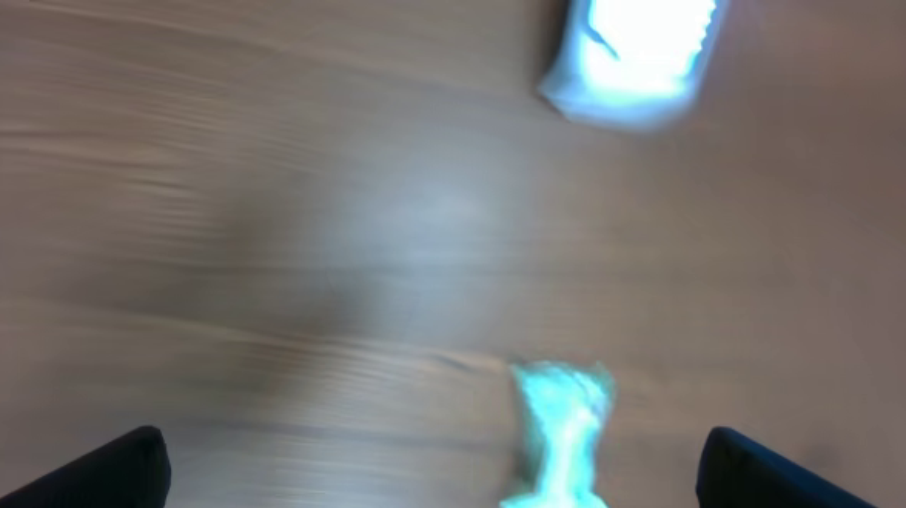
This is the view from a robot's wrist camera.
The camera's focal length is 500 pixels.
Give the along-axis distance from the fingertip plane to the teal packet. Reply in plain English. Ignoring sideways offset, the teal packet is ahead of the fingertips along the gripper's axis by 27 cm.
The teal packet: left or right of the hand? Reply in plain English. Measured against the claw, the teal packet lies right.
